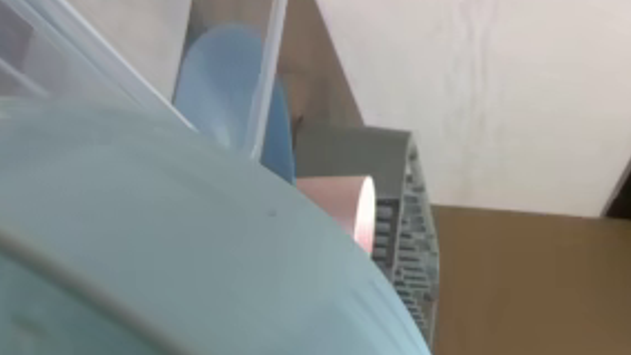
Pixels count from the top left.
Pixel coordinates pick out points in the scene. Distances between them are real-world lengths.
The segment joining pixel (551, 222) and pixel (306, 18) has a length of 69.1 centimetres.
Measured from the camera, pixel (625, 289) is 113.1 centimetres away.
For pixel (306, 18) versus pixel (551, 222), closer to the camera is pixel (306, 18).
